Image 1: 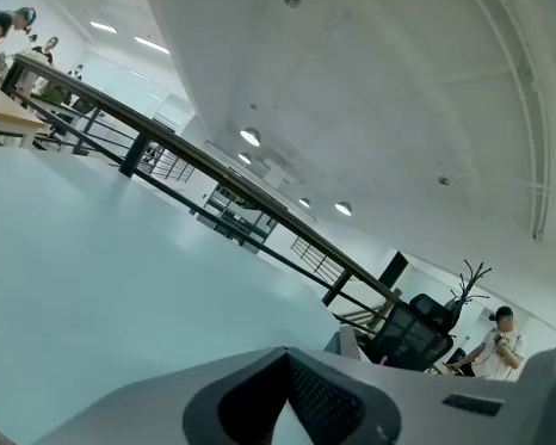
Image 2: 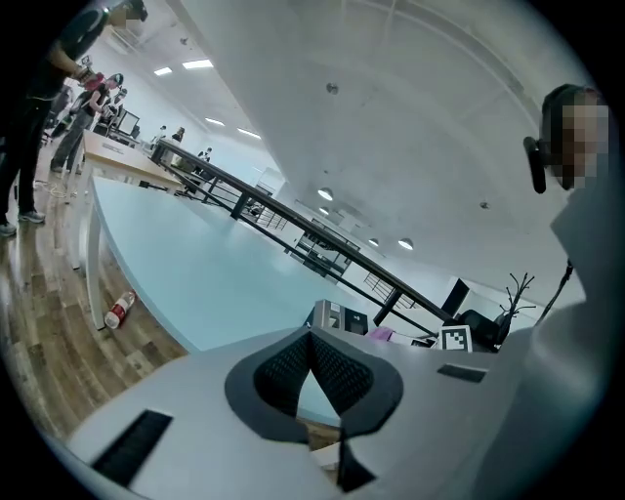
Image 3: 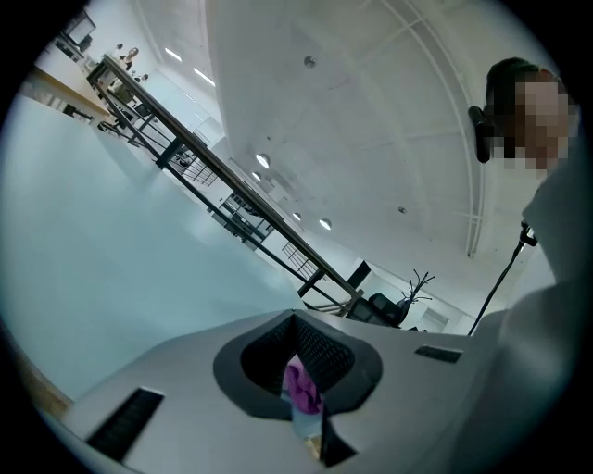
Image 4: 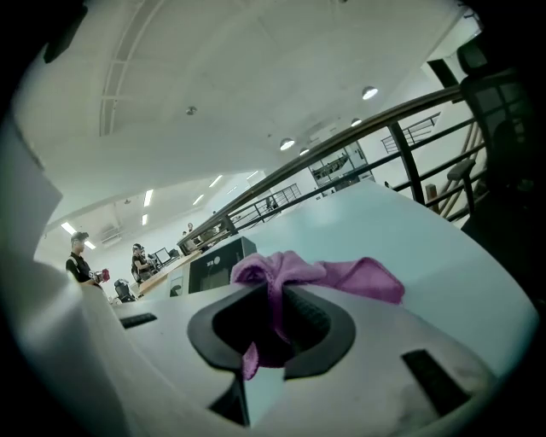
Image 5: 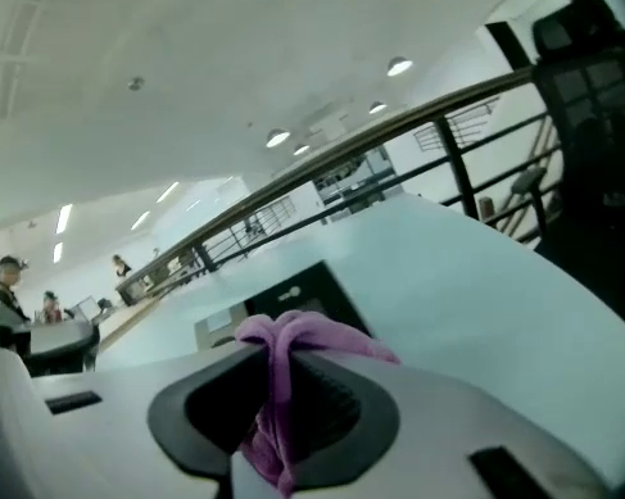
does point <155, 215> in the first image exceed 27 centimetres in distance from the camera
Yes.
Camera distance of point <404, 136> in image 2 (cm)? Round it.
214 centimetres, roughly.
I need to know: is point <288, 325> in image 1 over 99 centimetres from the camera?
No.
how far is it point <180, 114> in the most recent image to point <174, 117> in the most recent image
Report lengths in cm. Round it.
They're about 12 centimetres apart.
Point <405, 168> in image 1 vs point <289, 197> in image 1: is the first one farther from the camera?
No.
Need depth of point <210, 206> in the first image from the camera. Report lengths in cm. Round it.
Somewhere near 754 centimetres.
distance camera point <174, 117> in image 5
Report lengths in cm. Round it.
The camera is 253 centimetres from point <174, 117> in image 5.
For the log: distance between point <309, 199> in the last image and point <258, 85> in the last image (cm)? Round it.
It comes to 492 centimetres.
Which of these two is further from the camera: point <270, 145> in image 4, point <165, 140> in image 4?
Point <270, 145> in image 4 lies farther out.
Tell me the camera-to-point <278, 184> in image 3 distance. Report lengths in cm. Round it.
Its depth is about 625 centimetres.
